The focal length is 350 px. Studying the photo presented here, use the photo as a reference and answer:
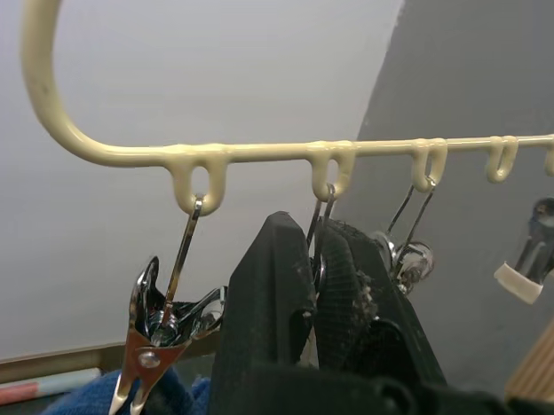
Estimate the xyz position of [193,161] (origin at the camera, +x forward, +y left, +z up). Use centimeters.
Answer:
(9.6, 2.3, 1.2)

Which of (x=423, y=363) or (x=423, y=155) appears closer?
(x=423, y=363)

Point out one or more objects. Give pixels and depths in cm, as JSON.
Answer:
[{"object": "silver clip", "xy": [324, 227], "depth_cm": 9.5}]

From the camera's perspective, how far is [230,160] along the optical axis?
0.100 meters

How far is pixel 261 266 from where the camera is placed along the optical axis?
0.238ft

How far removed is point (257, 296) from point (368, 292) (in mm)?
22

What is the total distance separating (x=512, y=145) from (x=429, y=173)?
0.151ft

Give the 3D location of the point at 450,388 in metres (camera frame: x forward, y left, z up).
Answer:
(0.054, -0.027, -0.028)

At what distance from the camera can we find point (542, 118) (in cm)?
52.7

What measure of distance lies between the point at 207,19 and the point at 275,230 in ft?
1.986

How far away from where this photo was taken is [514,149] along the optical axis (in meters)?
0.158

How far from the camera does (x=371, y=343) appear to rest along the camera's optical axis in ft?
0.213

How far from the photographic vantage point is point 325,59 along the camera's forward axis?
71.4 cm

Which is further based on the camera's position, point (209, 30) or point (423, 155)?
point (209, 30)

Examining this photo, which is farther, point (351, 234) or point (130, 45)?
point (130, 45)

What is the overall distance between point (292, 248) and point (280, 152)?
3.6 cm

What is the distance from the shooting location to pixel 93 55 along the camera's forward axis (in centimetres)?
53.8

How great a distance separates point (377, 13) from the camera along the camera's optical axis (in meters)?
0.718
